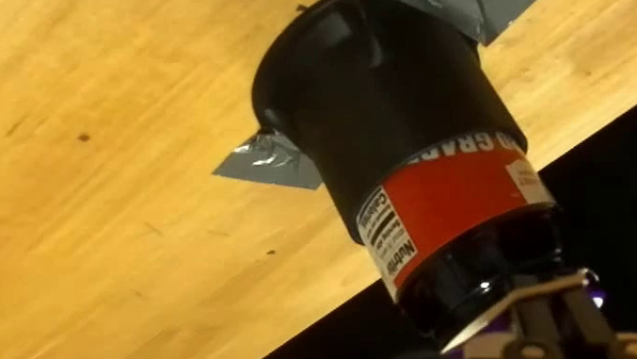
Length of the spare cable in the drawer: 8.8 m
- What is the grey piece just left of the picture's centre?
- A piece of silver tape
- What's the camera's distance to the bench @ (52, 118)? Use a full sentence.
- The camera sees the bench @ (52, 118) at a depth of 0.264 meters.
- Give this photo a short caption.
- Gripper with a labelled bottle at a black holder
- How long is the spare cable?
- The spare cable is 8.8 m long.
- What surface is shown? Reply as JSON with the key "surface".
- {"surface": "light wooden tabletop"}
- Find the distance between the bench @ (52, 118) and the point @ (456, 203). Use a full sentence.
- Measured in 3D, the distance from the bench @ (52, 118) to the point @ (456, 203) is 0.146 meters.
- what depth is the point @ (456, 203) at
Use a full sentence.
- The camera's distance to the point @ (456, 203) comes out to 0.236 meters.
